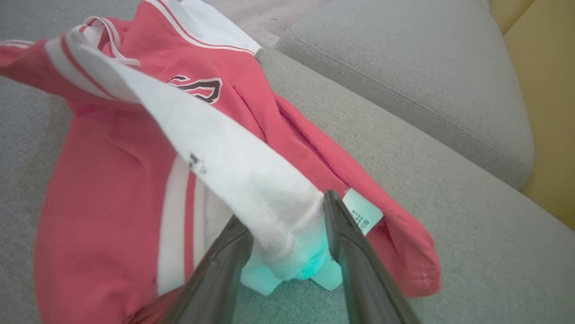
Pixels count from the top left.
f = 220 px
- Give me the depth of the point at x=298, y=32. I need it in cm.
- about 41.6 centimetres
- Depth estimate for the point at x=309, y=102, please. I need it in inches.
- about 9.0 inches
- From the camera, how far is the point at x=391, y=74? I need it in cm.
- about 38.3 centimetres
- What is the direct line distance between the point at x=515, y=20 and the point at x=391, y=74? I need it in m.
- about 1.114 metres
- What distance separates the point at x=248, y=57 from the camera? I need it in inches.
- about 8.8 inches
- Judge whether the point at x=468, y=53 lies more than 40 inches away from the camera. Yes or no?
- no
